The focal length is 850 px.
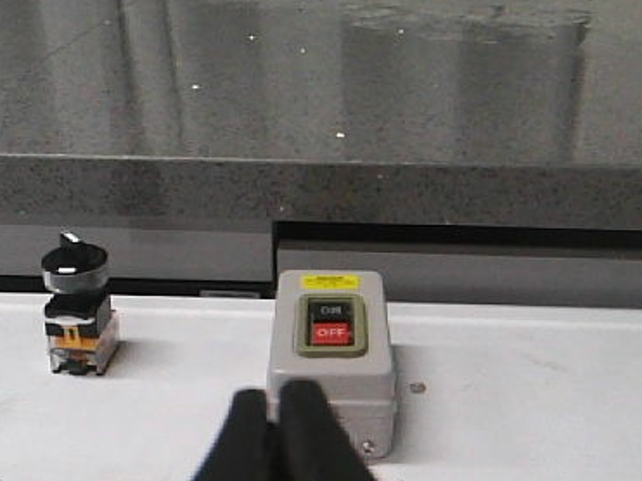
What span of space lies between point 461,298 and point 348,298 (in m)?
0.130

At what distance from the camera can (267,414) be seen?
10.3 cm

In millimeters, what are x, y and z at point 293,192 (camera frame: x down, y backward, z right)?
(-28, -501, -16)

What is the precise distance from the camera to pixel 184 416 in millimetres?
430

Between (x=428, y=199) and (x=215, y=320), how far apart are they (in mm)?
146

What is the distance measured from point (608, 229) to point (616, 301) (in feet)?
0.161

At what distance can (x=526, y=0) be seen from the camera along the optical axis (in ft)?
3.309

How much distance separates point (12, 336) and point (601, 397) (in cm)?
32.7

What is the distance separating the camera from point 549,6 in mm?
984

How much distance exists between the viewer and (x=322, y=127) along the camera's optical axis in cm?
55.8

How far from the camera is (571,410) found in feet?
1.442

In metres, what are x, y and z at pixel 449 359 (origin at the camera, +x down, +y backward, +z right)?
(0.066, -0.481, 0.071)

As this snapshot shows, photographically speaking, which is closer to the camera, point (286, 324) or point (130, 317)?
point (286, 324)

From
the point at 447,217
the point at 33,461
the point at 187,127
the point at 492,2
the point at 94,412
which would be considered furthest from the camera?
the point at 492,2

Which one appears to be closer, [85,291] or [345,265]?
[85,291]

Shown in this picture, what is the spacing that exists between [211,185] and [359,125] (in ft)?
0.385

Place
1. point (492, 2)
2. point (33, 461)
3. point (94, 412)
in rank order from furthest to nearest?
point (492, 2) > point (94, 412) > point (33, 461)

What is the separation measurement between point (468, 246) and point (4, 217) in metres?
0.288

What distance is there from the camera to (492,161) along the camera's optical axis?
496 mm

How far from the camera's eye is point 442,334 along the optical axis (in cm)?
50.4

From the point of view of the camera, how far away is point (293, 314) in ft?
1.391

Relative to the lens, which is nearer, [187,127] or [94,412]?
[94,412]

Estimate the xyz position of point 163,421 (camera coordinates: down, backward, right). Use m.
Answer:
(0.090, -0.426, -0.079)
